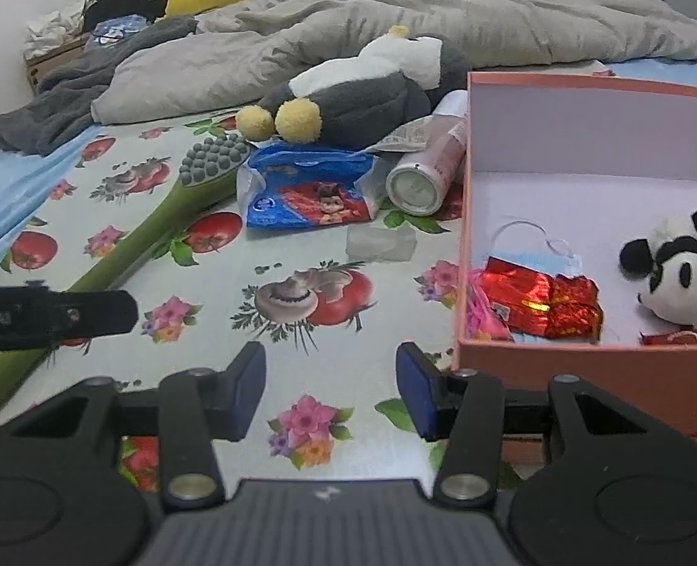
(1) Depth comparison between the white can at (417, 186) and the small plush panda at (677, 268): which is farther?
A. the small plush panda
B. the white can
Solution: B.
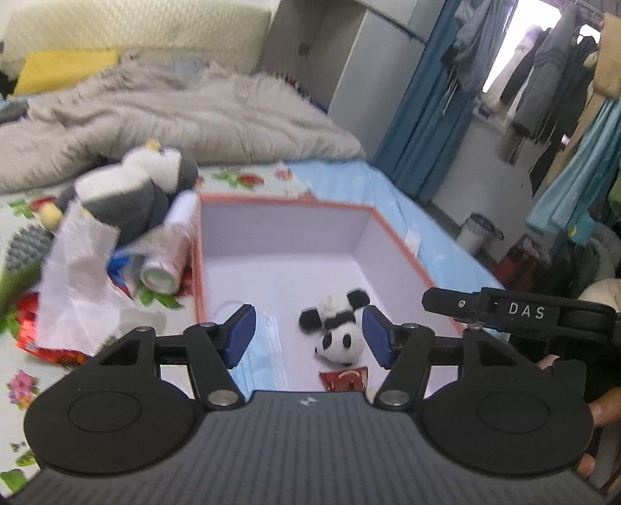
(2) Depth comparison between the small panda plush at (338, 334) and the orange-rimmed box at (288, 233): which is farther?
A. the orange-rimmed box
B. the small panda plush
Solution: A.
